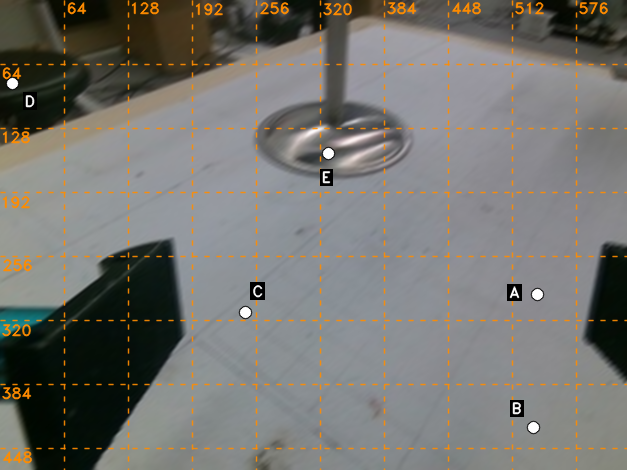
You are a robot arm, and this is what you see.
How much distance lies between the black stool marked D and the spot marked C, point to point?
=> 107.2 centimetres.
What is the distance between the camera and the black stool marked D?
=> 101.2 centimetres.
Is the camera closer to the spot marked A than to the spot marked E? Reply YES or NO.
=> YES.
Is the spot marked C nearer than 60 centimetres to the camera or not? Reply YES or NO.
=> YES.
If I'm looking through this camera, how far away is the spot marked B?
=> 19.5 centimetres.
